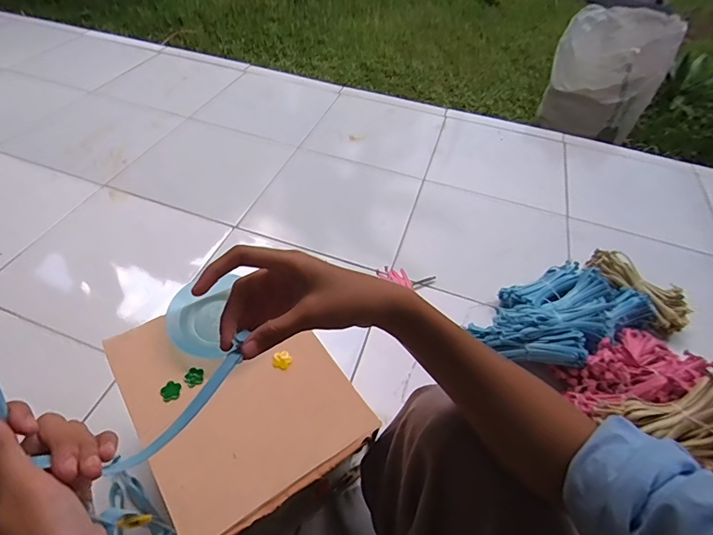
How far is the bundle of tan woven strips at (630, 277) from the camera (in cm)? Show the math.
Opposite edges: (596, 249), (683, 329)
Actual size ~ 26.1 cm
Size in the image = sqrt((683 - 596)**2 + (329 - 249)**2) = 118 px
Focal length ~ 430 px
Depth = focal length * actual size / size in the image = 430 * 26.1 / 118 = 95.1 cm
